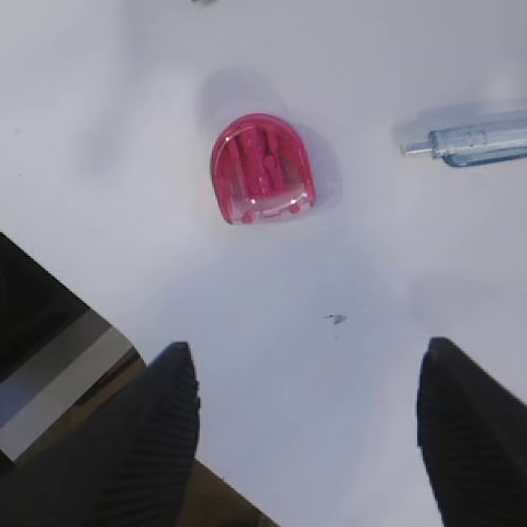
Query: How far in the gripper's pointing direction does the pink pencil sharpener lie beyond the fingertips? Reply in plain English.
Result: 9.1 cm.
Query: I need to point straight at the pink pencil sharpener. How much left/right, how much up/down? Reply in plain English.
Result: Move 1.4 cm to the left and 1.3 cm up.
